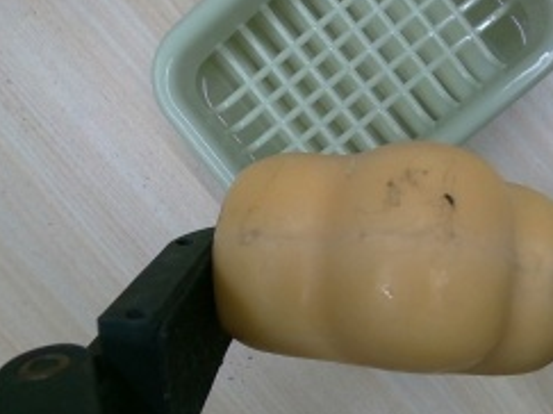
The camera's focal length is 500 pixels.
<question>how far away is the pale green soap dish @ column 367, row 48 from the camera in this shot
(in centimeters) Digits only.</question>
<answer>17.1</answer>
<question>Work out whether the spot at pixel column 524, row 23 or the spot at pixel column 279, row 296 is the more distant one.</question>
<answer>spot at pixel column 524, row 23</answer>
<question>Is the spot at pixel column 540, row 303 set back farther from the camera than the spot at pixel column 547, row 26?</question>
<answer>No</answer>
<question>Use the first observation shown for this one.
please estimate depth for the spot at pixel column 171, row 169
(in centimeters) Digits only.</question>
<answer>19.8</answer>
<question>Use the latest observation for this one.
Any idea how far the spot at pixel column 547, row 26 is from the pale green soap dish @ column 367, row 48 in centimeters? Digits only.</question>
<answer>5.8</answer>
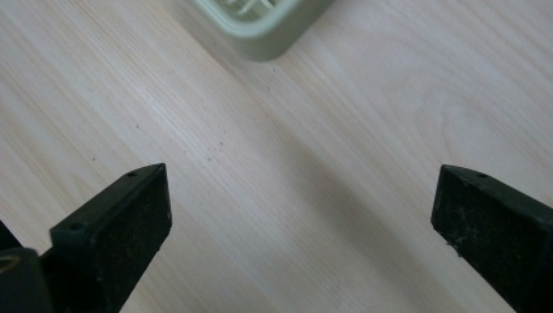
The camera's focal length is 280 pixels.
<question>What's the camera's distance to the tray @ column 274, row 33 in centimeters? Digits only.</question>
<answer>13.5</answer>
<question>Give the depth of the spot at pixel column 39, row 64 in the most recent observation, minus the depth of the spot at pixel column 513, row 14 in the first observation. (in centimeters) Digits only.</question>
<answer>2.8</answer>
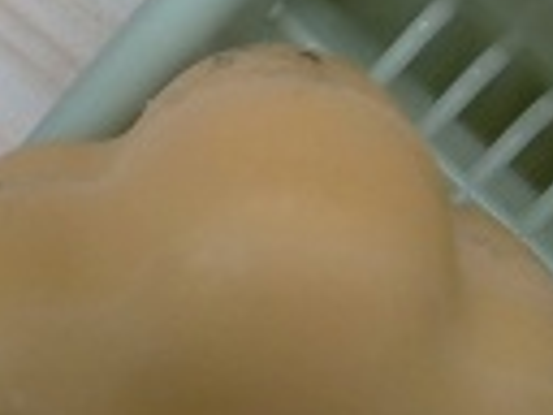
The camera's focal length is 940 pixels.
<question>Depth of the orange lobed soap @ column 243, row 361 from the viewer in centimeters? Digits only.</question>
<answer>6.7</answer>
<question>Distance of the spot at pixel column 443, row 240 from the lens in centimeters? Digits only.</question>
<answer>7.5</answer>
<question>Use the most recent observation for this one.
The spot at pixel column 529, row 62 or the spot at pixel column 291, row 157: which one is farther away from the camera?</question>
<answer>spot at pixel column 529, row 62</answer>
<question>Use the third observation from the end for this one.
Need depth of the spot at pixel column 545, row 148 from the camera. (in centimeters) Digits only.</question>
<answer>17.1</answer>
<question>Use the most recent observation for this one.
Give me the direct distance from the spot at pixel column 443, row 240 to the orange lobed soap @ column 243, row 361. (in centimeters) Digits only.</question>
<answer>1.9</answer>
